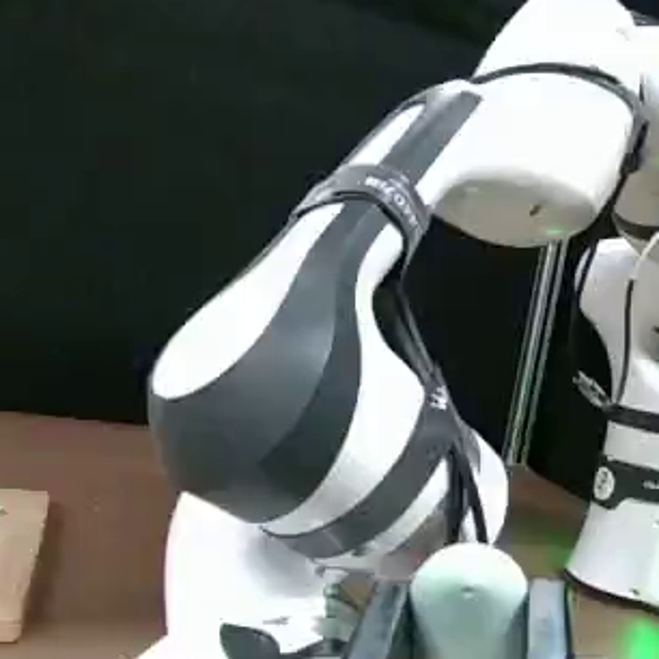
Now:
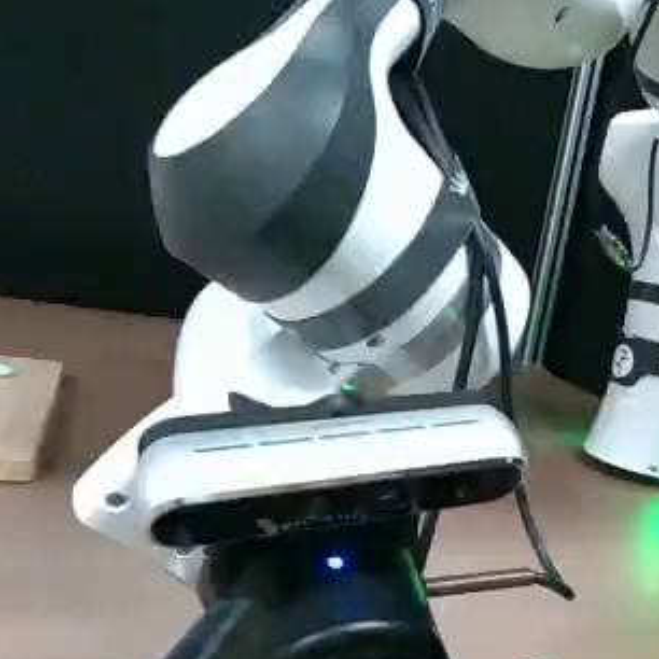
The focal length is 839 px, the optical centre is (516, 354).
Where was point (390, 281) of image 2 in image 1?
[377, 498]
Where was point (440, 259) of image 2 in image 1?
[422, 476]
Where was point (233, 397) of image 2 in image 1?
[225, 630]
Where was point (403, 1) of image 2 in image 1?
[387, 229]
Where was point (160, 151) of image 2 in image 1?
[160, 390]
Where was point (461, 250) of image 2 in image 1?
[442, 465]
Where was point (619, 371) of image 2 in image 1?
[600, 494]
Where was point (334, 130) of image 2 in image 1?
[324, 372]
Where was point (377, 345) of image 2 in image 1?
[364, 555]
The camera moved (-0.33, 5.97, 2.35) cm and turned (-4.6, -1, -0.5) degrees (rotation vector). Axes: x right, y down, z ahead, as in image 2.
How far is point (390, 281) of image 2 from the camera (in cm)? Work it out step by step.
Same point in image 1: (377, 498)
Lens distortion: small
Corrected for the turn = (377, 498) rotated by (4.6, 1, 0.5) degrees = (392, 428)
Parallax in y = 428 − 281 = 147 px
Pixels from centre = 428 − 354 = 74 px
Depth = (focal length × move down − pixels from centre × move ahead) ÷ parallax = (839 × 5.97 − 74 × 2.35) ÷ 147 = (5008.83 − 173.9) ÷ 147 = 4834.93 ÷ 147 = 32.9 cm
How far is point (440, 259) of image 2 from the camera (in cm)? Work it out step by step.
Same point in image 1: (422, 476)
Lens distortion: small
Corrected for the turn = (422, 476) rotated by (4.6, 1, 0.5) degrees = (437, 407)
Parallax in y = 407 − 259 = 148 px
Pixels from centre = 407 − 354 = 53 px
Depth = (focal length × move down − pixels from centre × move ahead) ÷ parallax = (839 × 5.97 − 53 × 2.35) ÷ 148 = (5008.83 − 124.55) ÷ 148 = 4884.28 ÷ 148 = 33.0 cm
